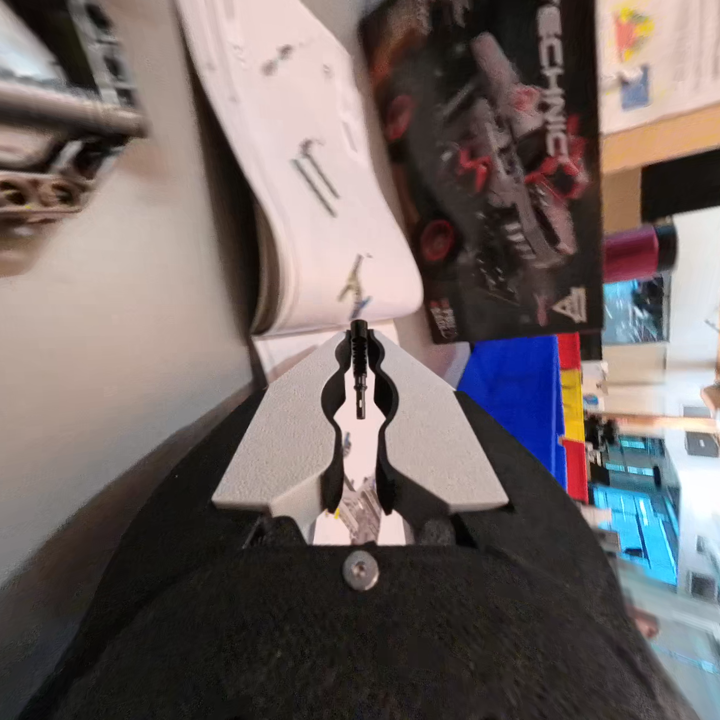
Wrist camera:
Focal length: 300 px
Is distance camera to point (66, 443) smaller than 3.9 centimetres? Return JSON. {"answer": false}
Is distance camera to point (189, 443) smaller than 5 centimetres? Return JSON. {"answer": false}
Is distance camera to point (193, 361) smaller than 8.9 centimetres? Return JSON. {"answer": false}
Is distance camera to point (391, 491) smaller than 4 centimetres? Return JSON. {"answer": false}
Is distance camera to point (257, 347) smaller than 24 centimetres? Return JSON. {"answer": true}
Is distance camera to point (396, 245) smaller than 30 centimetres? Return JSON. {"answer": true}
